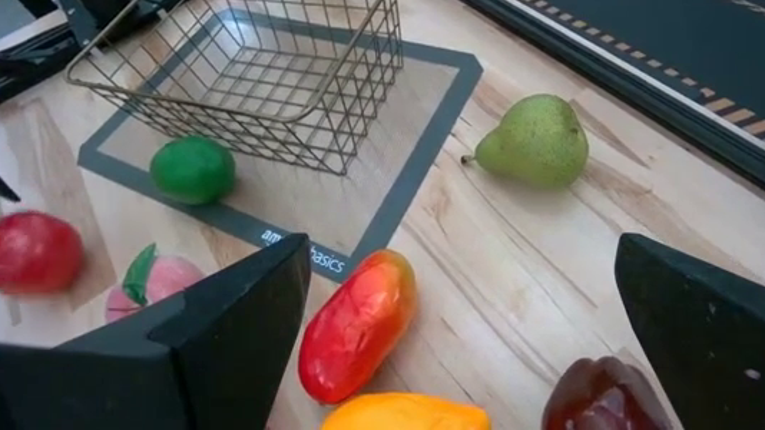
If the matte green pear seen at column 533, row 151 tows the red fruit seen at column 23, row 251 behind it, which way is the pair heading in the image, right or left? right
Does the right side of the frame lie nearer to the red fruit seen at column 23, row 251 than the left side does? no
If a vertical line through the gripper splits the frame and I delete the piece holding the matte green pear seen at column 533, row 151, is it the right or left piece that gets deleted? right
